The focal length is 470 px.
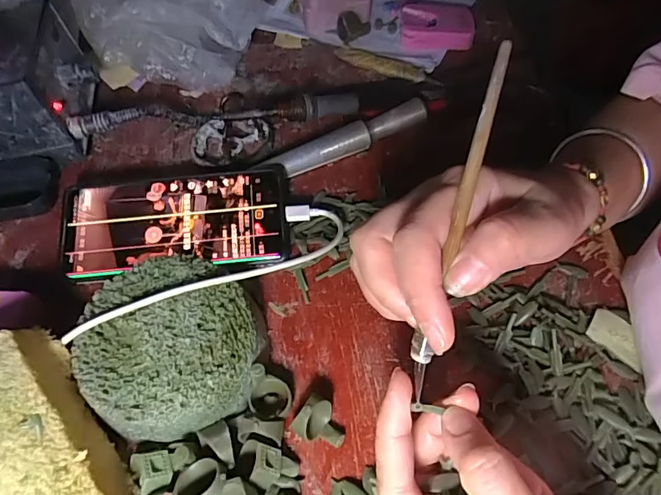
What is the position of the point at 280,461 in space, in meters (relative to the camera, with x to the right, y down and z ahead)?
(-0.027, 0.116, 0.252)

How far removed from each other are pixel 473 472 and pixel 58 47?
16.85 inches

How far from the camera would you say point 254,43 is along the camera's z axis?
0.496 metres

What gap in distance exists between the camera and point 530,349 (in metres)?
0.287

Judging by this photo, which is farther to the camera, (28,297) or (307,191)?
(307,191)

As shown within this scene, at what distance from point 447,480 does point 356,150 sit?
0.266 meters

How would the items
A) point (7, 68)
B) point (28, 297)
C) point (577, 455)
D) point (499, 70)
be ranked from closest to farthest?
point (499, 70), point (577, 455), point (28, 297), point (7, 68)

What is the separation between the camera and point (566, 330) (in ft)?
0.967

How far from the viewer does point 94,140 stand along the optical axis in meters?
0.413

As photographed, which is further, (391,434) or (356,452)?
(356,452)

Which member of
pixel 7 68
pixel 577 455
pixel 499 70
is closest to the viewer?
pixel 499 70

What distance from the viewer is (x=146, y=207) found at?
1.123 feet

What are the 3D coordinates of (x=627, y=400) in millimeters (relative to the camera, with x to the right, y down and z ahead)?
(177, 92, 277)

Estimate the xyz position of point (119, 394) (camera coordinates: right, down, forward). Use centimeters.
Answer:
(-11.3, 7.9, 24.9)

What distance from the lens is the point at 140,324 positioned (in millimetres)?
266

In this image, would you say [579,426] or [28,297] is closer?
[579,426]

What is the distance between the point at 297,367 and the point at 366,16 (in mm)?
399

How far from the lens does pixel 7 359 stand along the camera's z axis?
22.5cm

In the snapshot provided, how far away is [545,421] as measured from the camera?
269 mm

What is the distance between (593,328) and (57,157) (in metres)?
0.416

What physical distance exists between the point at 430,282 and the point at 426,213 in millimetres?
30

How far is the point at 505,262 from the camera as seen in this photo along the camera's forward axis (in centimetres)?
19.2

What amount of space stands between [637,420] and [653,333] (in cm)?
5.9
